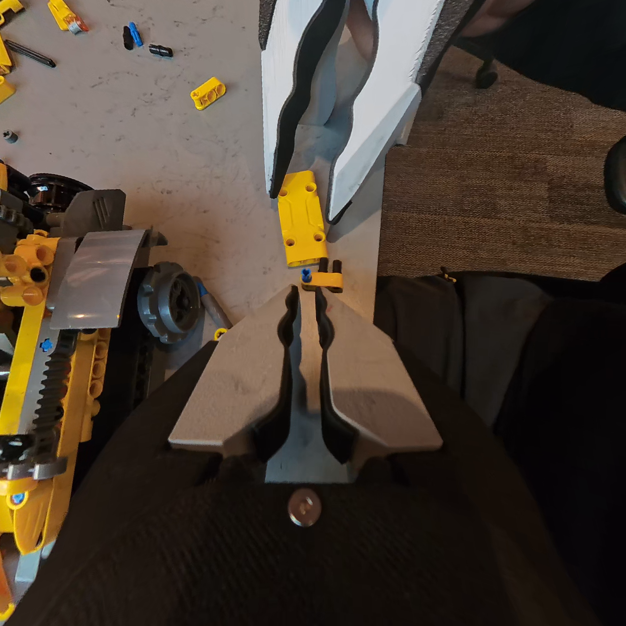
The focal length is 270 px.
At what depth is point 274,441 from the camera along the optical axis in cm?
7.2

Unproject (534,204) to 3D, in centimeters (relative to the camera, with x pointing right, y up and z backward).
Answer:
(70.7, 34.8, -89.7)

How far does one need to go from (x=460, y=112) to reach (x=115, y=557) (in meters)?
1.313

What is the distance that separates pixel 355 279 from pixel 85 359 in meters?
0.130

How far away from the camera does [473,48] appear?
97.0cm

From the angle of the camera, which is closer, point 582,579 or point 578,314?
point 582,579

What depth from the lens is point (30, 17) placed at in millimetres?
214

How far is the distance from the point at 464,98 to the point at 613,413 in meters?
1.225

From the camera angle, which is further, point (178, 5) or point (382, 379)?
point (178, 5)

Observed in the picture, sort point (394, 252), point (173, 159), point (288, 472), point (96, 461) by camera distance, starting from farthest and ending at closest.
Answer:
1. point (394, 252)
2. point (173, 159)
3. point (288, 472)
4. point (96, 461)

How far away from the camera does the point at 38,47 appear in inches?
8.12

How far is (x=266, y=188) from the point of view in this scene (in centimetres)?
17.2

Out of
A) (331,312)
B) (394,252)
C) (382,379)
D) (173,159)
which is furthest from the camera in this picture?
(394,252)

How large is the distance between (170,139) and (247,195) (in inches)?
2.77

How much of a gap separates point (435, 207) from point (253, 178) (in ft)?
2.924

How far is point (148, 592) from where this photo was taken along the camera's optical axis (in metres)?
0.040

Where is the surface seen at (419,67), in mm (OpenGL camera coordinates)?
(41, 96, -109)

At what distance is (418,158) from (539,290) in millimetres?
852

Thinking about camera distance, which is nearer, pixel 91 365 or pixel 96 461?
pixel 96 461

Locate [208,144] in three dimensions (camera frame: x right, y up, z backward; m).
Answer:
(-0.070, 0.112, -0.181)

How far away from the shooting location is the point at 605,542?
0.440 ft

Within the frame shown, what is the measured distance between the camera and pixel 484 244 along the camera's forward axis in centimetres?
87.2

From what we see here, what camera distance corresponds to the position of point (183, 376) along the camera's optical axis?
0.265 feet
